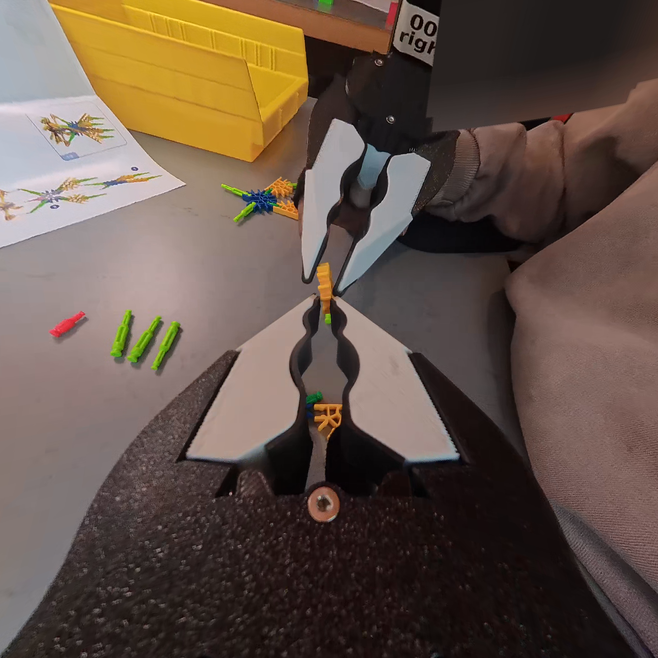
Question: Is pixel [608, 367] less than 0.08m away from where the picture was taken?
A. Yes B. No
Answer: B

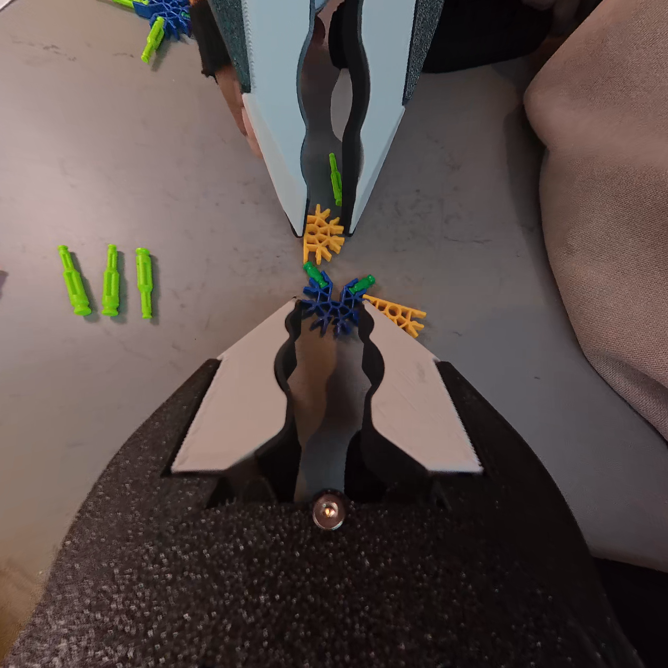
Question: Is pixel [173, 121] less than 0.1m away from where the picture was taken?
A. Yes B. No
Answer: B

